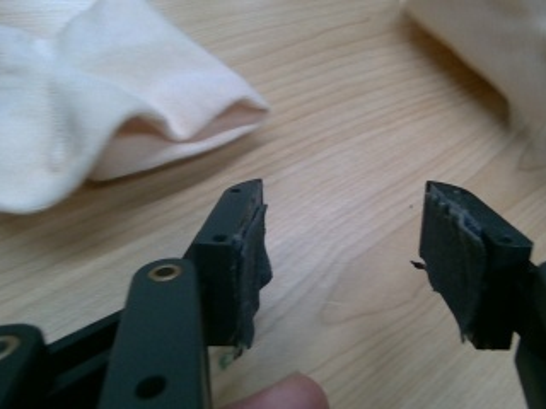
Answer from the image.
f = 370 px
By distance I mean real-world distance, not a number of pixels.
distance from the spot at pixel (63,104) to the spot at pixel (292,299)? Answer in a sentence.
As the crow flies, the spot at pixel (63,104) to the spot at pixel (292,299) is 0.092 m.
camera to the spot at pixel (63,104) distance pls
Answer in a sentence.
The distance from the camera to the spot at pixel (63,104) is 0.118 m.
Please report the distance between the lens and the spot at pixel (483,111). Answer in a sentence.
In camera coordinates, the spot at pixel (483,111) has a depth of 0.189 m.
